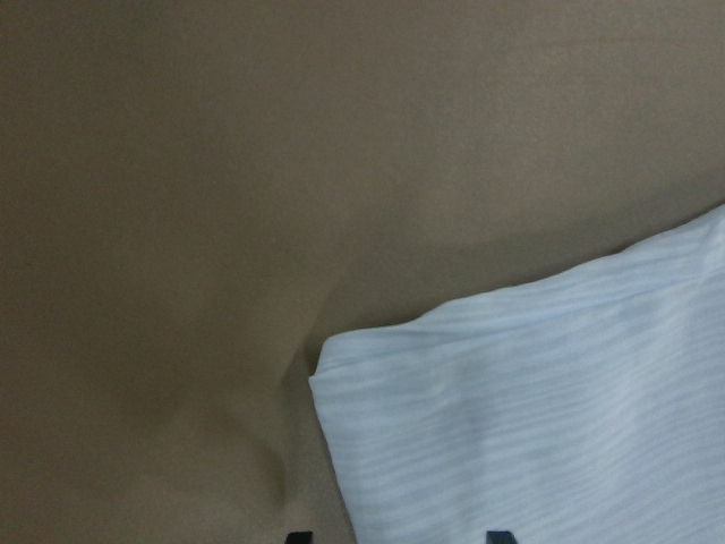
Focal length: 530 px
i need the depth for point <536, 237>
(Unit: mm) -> approximately 186 mm
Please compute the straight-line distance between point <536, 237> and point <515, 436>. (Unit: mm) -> approximately 68 mm
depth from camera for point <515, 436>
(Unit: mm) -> approximately 171 mm
